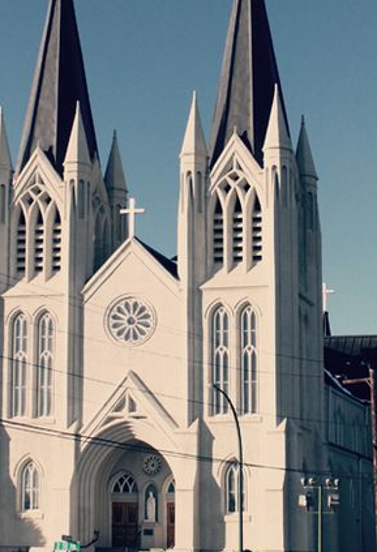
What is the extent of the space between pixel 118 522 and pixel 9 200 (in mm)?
16370

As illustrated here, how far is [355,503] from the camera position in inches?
2858

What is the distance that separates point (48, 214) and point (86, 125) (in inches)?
245

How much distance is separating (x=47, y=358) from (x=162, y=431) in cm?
683

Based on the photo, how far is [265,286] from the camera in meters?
59.7

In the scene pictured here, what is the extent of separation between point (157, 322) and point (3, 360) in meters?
7.73

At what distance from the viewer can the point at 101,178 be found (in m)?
67.2

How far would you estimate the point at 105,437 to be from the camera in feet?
199

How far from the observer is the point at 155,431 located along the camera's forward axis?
2367 inches

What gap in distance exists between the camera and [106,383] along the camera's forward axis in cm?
6128

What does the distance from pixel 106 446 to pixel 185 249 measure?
984cm

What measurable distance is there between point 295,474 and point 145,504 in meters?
8.50

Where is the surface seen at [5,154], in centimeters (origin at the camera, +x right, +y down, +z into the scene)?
(-899, -598, 6483)

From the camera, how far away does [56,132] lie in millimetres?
65101

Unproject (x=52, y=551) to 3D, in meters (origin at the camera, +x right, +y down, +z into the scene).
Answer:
(-6.08, 12.34, 59.25)

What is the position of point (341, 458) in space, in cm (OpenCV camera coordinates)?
(810, 970, 6994)

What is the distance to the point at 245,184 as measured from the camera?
61171 mm

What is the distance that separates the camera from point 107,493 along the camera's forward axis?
6301cm
